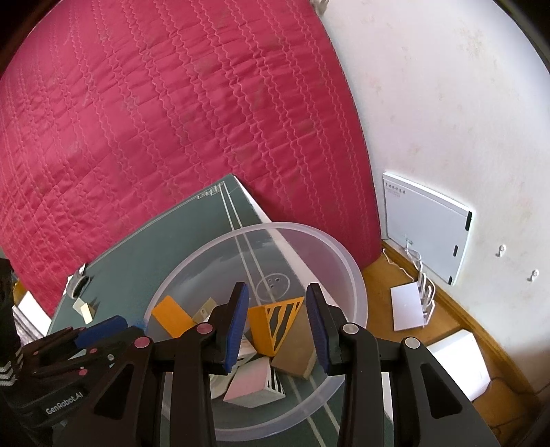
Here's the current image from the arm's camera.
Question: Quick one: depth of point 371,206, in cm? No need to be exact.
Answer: 86 centimetres from the camera.

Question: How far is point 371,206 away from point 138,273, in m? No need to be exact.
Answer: The distance is about 0.88 metres.

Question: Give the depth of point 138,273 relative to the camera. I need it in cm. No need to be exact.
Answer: Roughly 35 centimetres from the viewpoint.

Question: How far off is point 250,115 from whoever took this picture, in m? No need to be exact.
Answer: 0.56 metres from the camera.

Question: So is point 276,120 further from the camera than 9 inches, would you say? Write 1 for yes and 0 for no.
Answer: 1

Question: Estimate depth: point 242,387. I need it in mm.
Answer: It's roughly 109 millimetres from the lens.

